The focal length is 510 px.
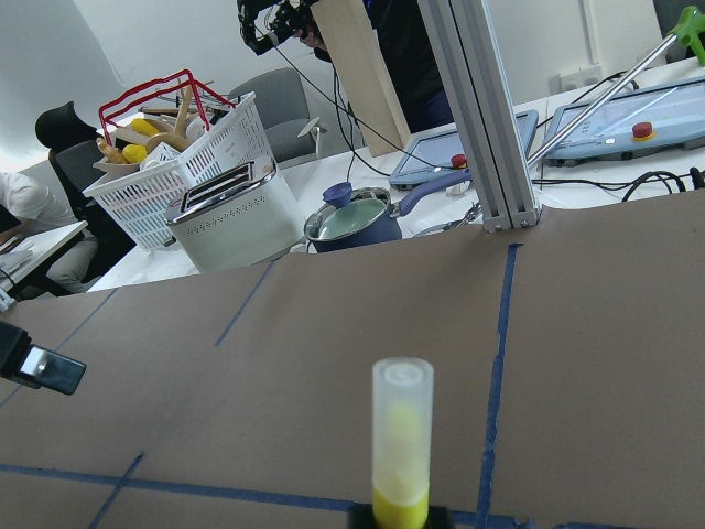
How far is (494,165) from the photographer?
59.5 cm

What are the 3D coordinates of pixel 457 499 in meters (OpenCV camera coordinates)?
(0.080, 0.183, 0.393)

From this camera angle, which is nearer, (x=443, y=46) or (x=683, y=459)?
(x=683, y=459)

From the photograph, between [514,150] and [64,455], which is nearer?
[514,150]

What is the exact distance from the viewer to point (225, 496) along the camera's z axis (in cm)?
48.9

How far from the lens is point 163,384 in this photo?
69.1 centimetres

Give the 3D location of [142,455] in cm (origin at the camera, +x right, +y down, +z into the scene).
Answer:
(-24.3, 22.2, 58.6)

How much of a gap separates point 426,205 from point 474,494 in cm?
68.3

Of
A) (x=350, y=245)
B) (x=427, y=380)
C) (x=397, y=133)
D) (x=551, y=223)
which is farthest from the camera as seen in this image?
(x=397, y=133)

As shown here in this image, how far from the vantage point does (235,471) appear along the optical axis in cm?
51.0

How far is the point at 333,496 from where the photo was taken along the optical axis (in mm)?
441

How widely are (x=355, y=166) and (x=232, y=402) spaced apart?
842 mm

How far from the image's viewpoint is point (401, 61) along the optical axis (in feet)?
4.50

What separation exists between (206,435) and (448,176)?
550 millimetres

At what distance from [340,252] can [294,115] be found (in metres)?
1.90

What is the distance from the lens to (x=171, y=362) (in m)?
0.73

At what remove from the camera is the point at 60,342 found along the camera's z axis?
0.94m

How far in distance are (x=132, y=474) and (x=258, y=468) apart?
0.555ft

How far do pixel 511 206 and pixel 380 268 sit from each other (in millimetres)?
192

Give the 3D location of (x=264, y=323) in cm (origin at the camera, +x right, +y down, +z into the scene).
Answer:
(-12.4, 8.5, 71.2)

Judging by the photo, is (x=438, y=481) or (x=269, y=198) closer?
(x=438, y=481)

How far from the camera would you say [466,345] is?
20.54 inches

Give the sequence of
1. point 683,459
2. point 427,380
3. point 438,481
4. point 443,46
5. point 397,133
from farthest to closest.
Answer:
point 397,133
point 443,46
point 438,481
point 683,459
point 427,380
